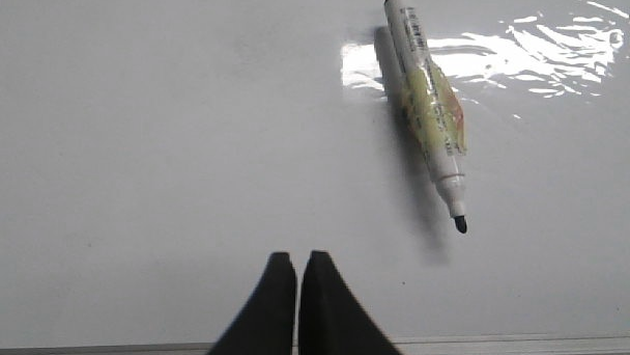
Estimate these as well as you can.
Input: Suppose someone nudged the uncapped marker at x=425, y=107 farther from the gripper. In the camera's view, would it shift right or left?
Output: right
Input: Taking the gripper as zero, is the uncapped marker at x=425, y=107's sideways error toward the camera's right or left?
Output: right
